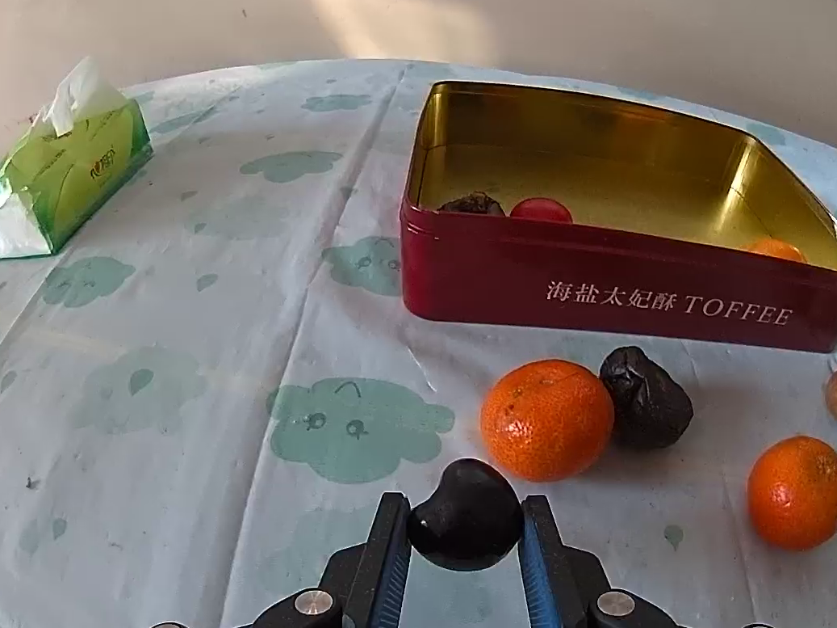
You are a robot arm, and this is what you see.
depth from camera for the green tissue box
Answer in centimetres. It's roughly 22.2 centimetres from the lens.
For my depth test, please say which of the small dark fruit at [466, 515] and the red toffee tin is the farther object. The red toffee tin, it's more distant.
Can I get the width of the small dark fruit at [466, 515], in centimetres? I'd put it at 2.3 centimetres.
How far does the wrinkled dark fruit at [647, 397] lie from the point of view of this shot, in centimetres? The camera is 15.5 centimetres from the wrinkled dark fruit at [647, 397].
